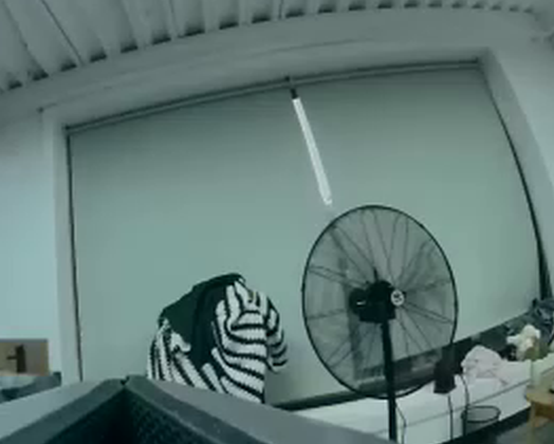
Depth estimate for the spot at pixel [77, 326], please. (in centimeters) Around 169.9 centimeters
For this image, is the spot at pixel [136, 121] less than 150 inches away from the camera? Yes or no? Yes
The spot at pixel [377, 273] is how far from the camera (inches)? Around 55.3 inches
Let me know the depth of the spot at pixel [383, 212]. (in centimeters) Around 140.0 centimeters
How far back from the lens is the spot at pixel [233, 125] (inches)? Around 86.1 inches
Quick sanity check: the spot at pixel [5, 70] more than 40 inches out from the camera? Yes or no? Yes
